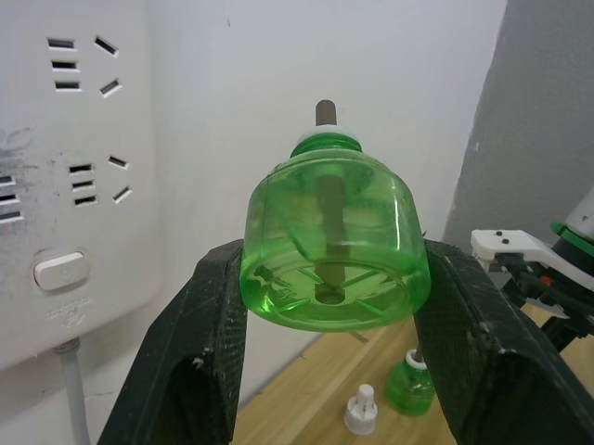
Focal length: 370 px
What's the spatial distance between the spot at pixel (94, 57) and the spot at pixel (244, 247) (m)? Best guess: 0.095 meters.
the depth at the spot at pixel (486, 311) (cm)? Depth: 6.2 centimeters.
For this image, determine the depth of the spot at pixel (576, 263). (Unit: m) The camera is 0.227 meters from the spot at pixel (576, 263).
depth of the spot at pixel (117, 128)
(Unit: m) Maybe 0.140 meters.
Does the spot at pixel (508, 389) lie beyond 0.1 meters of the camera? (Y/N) N
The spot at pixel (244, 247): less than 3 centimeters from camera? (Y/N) N
